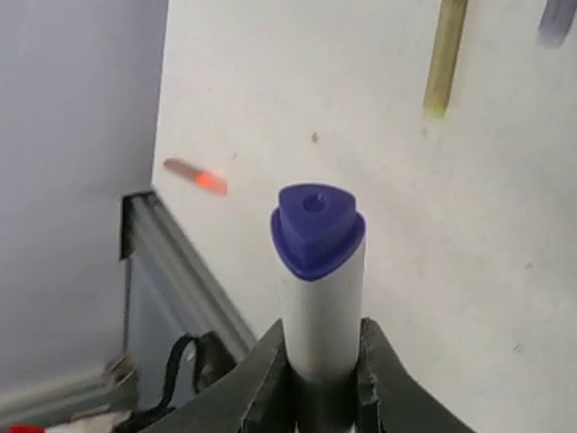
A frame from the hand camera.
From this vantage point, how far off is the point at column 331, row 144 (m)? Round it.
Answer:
0.42 m
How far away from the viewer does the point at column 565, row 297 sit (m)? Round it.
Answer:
0.28 m
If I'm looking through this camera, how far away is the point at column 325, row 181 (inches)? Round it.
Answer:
17 in
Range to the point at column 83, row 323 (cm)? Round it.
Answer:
85 cm
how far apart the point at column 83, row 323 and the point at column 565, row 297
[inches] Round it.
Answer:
28 in
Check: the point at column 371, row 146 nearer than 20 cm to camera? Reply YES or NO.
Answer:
NO
